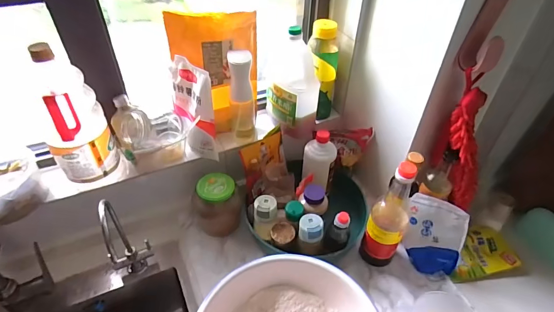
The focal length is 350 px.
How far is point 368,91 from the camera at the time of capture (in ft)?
2.822

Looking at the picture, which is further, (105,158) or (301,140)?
(301,140)

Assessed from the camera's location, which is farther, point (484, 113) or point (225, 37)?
point (484, 113)

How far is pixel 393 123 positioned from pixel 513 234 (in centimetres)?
42.5

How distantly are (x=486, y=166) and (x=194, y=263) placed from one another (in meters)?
0.734

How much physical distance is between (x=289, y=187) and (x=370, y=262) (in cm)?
25.0

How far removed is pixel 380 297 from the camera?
754mm

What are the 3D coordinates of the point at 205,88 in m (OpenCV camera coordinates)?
(-0.137, -0.129, 0.682)

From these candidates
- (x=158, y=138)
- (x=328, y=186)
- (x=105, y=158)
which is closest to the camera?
(x=105, y=158)

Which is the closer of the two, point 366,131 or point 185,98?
point 185,98

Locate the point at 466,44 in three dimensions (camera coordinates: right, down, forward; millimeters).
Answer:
(334, -196, 623)

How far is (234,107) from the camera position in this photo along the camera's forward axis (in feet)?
2.629

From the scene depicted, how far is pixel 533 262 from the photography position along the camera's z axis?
84.6 cm

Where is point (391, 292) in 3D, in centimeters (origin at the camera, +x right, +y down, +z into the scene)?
(24.5, 29.1, 75.8)

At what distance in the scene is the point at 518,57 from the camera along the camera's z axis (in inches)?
28.34

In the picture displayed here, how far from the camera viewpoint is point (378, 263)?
31.38 inches

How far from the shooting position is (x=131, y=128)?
73.1 centimetres

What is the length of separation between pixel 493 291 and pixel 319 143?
50.5 centimetres

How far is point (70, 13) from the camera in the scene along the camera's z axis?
623 millimetres

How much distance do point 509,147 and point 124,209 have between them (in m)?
0.938

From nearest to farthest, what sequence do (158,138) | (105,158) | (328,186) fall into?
(105,158), (158,138), (328,186)

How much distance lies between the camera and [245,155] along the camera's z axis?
31.64 inches

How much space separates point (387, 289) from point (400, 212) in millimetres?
179
